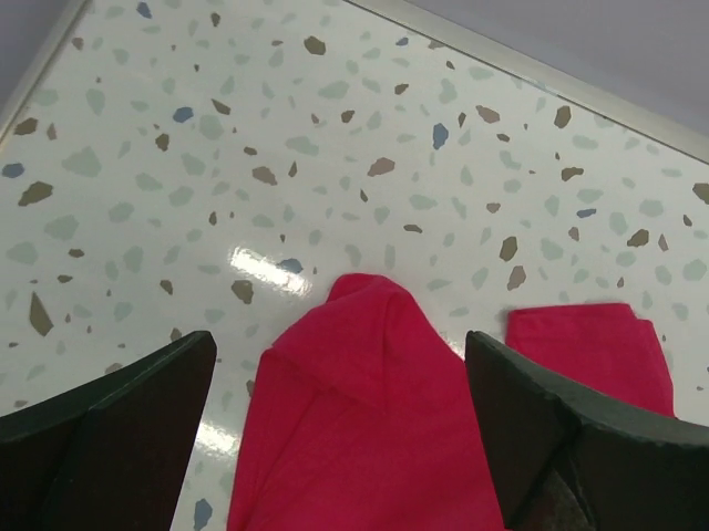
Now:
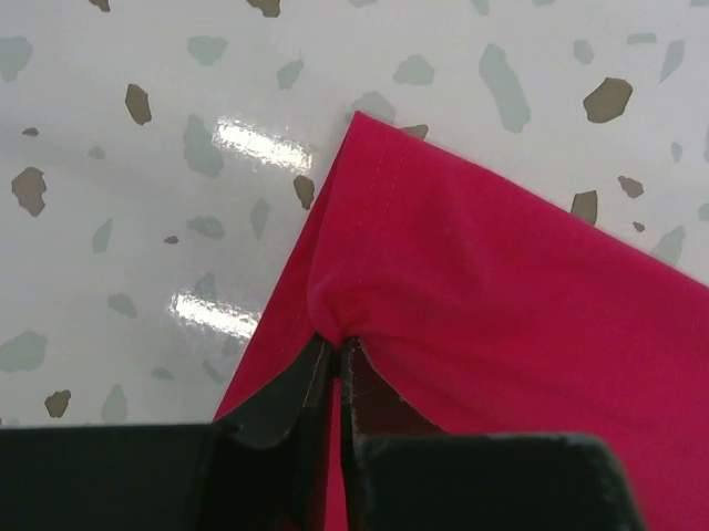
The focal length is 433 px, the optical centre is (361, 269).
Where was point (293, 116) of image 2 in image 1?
[250, 351]
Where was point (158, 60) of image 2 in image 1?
[190, 318]
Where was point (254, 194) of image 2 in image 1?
[225, 387]
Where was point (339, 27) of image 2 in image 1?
[278, 311]
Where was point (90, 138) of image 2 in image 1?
[149, 351]
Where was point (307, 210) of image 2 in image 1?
[251, 398]
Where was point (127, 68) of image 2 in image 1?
[174, 320]
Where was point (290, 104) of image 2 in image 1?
[250, 345]
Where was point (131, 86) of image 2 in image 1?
[174, 329]
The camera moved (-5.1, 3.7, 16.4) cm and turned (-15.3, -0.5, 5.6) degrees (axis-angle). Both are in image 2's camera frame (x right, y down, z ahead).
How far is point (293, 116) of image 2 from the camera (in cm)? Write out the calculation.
Same point in image 1: (250, 351)
Lens distortion: small
Corrected for the turn = (250, 351) rotated by (15.3, 0.5, -5.6) degrees = (259, 245)
Parallax in y = 245 - 116 = 129 px
Pixels from centre = 245 - 269 = -24 px
Depth = (focal length × move down - pixels from centre × move ahead) / parallax = (433 × 3.7 - (-24) × 16.4) / 129 = (1602.1 - (-393.6)) / 129 = 1995.7 / 129 = 15.5 cm
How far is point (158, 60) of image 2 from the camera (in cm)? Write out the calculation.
Same point in image 1: (190, 318)
Lens distortion: small
Corrected for the turn = (190, 318) rotated by (15.3, 0.5, -5.6) degrees = (194, 218)
Parallax in y = 218 - 60 = 158 px
Pixels from centre = 218 - 269 = -51 px
Depth = (focal length × move down - pixels from centre × move ahead) / parallax = (433 × 3.7 - (-51) × 16.4) / 158 = (1602.1 - (-836.4)) / 158 = 2438.5 / 158 = 15.4 cm
